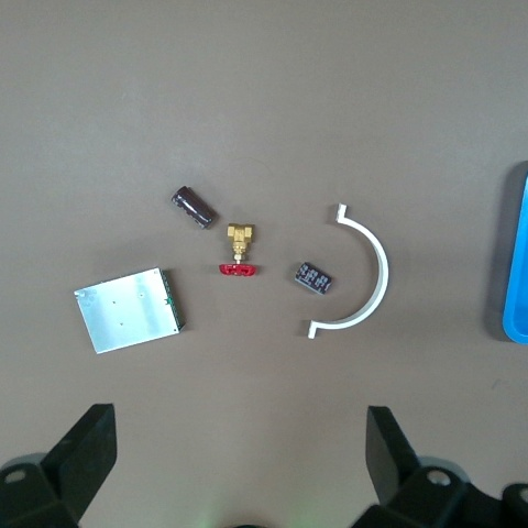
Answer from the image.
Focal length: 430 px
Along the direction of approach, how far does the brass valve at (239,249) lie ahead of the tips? 44.6 centimeters
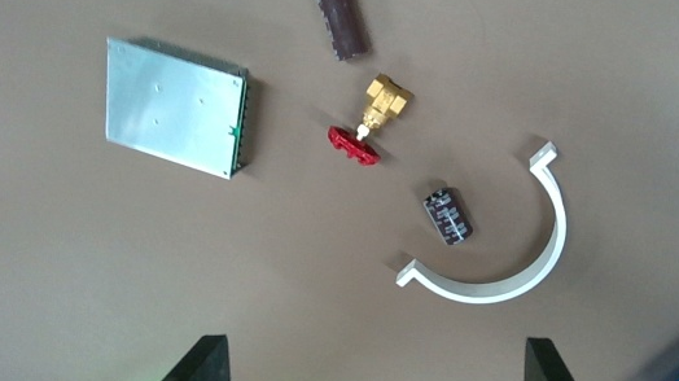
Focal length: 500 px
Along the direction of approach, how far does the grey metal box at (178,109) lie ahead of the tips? 29.8 centimeters
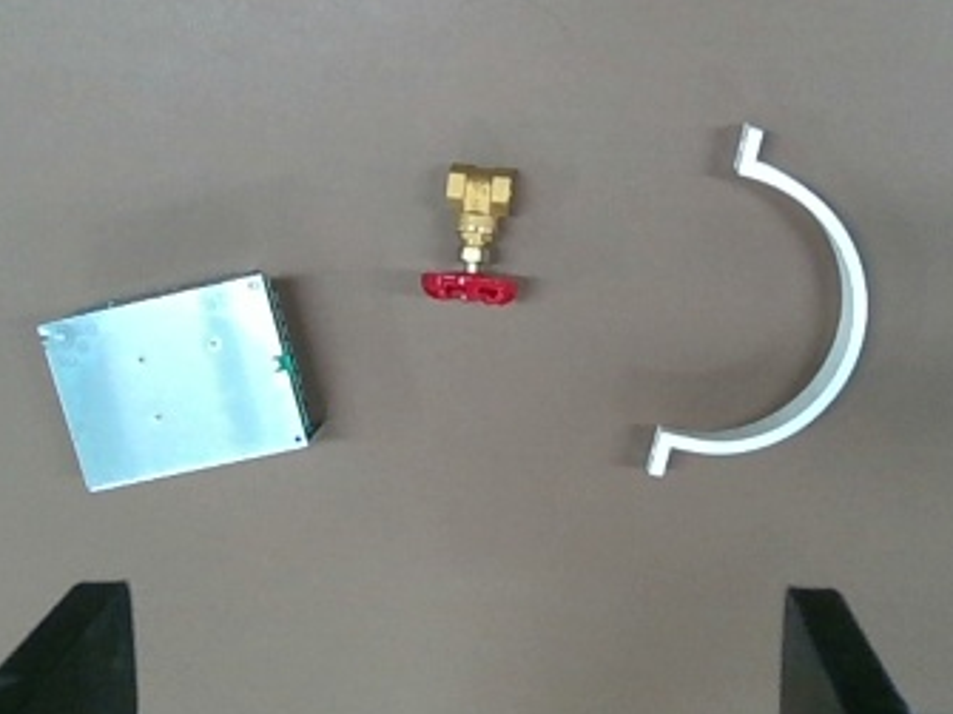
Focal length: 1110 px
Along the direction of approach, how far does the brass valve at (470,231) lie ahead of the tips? 43.1 centimeters
